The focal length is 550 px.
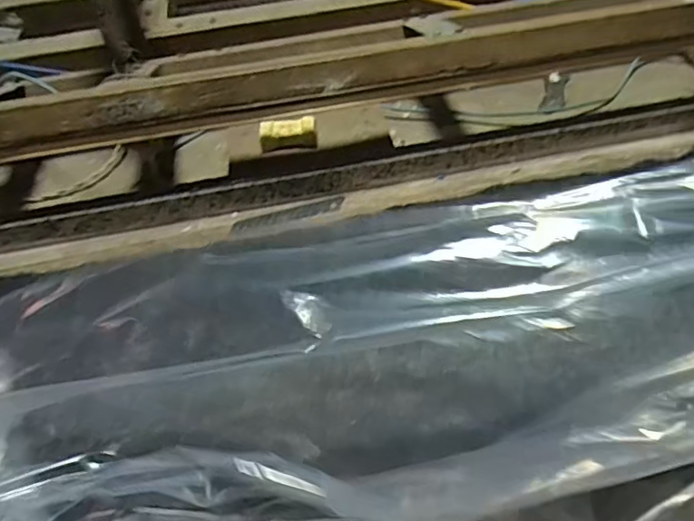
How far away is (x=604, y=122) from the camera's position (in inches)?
18.48

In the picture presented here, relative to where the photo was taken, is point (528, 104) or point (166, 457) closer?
point (166, 457)

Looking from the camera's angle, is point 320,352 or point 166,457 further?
point 166,457

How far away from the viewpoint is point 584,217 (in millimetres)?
256

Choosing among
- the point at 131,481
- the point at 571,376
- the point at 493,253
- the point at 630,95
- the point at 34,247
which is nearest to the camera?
the point at 493,253

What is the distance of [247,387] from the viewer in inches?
14.33

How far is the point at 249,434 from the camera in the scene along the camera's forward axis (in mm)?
344

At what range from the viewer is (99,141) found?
410 mm

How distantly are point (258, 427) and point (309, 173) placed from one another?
20.9 cm

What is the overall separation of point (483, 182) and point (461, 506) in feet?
0.854

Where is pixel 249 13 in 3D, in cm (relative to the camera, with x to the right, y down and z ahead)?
(-10.2, -26.1, 57.9)

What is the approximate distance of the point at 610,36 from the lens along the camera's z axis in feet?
1.358

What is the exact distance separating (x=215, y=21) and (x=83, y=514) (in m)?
0.466

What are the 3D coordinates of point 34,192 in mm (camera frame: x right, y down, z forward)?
(-283, -61, 503)

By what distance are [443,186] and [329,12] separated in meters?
0.237

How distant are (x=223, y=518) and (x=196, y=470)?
50mm

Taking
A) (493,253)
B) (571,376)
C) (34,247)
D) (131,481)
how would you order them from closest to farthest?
(493,253) < (131,481) < (571,376) < (34,247)

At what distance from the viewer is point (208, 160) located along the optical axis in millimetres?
516

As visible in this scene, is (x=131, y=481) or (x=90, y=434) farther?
(x=90, y=434)

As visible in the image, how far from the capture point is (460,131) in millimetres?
516

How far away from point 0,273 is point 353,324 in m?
0.325

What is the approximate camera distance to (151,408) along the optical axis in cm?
36.3

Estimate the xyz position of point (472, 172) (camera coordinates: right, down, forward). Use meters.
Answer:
(0.110, -0.077, 0.477)
